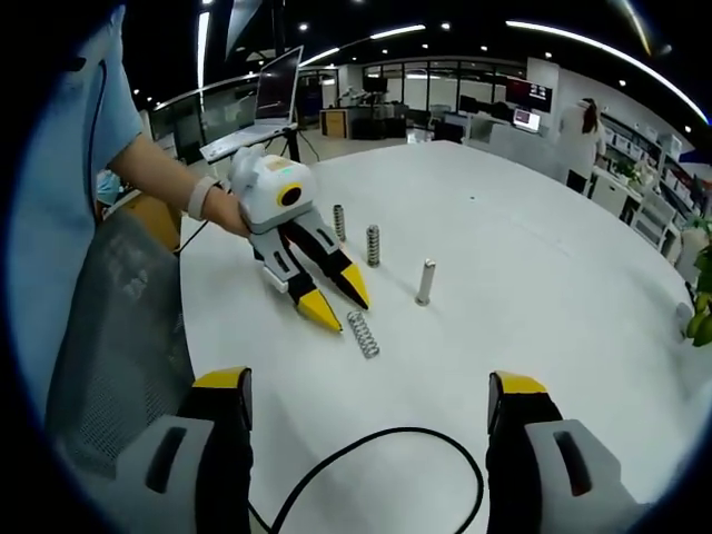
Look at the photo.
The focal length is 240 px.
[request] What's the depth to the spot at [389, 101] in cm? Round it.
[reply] 448
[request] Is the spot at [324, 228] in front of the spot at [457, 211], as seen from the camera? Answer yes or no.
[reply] yes
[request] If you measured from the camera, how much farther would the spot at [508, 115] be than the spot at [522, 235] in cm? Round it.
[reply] 189
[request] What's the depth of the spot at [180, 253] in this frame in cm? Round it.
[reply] 37
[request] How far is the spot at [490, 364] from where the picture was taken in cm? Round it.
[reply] 20
